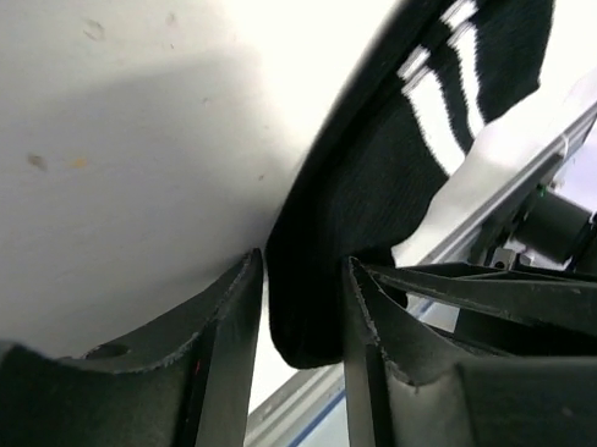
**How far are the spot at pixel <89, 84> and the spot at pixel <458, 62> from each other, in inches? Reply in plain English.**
The distance of the spot at pixel <89, 84> from the spot at pixel <458, 62> is about 4.6 inches.

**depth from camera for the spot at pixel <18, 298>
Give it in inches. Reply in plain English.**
The z-distance from the camera to the spot at pixel <18, 298> is 3.8 inches.

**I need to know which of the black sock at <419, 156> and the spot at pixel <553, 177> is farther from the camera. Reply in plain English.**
Given the black sock at <419, 156> and the spot at pixel <553, 177>, the farther one from the lens is the spot at pixel <553, 177>.

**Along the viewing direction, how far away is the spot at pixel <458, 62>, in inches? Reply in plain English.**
The camera's distance to the spot at pixel <458, 62> comes out to 6.0 inches.

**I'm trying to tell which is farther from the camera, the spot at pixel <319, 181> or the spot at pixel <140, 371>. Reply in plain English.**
Of the spot at pixel <319, 181> and the spot at pixel <140, 371>, the camera is farther from the spot at pixel <319, 181>.

